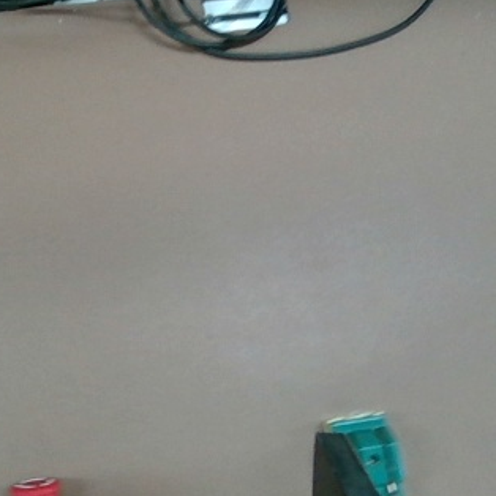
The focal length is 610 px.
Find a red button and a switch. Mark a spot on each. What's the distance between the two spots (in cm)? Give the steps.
Red button: at (35, 495), depth ≈ 46.2 cm
Switch: at (373, 449), depth ≈ 45.3 cm
Gap across the image ≈ 25.6 cm
Depth gap = 46.2 - 45.3 = 0.9 cm
Straight-line distance = sqrt(gap across the image^2 + depth gap^2) = sqrt(25.6^2 + 0.9^2) = 25.6 cm
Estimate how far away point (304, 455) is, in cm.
49.5
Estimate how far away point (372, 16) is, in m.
0.58
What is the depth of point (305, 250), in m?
0.53
